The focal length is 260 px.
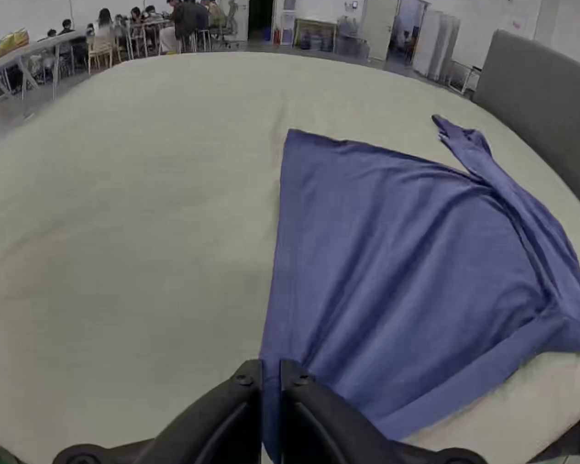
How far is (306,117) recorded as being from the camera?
45.0 cm

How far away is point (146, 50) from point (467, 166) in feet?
18.22

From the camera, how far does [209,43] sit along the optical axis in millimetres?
4203

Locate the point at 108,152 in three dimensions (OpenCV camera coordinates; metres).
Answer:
(-0.271, -0.126, 0.321)

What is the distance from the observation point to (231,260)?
0.704 feet

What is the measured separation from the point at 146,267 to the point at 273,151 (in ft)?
0.75

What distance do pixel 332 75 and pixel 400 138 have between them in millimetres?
484

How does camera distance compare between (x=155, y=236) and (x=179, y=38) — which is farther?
(x=179, y=38)

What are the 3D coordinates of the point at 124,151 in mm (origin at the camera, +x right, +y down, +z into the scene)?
(-241, -123, 322)

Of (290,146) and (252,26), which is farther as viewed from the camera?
(252,26)

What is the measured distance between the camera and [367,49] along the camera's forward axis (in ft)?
16.65

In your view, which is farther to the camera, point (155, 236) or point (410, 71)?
point (410, 71)

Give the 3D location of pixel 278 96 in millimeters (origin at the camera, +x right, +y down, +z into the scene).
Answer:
(-20, -299, 529)

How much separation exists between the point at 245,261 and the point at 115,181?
0.21m

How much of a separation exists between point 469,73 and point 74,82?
8.24 meters

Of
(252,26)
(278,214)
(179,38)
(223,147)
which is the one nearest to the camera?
(278,214)

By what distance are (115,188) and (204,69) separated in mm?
684

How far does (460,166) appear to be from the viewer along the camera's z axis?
41.9cm

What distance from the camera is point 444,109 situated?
0.75 m

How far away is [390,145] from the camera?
419 millimetres

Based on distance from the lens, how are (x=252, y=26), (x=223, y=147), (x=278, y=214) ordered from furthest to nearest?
(x=252, y=26) > (x=223, y=147) > (x=278, y=214)

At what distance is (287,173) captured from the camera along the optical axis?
1.009 ft

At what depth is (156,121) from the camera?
0.40 metres
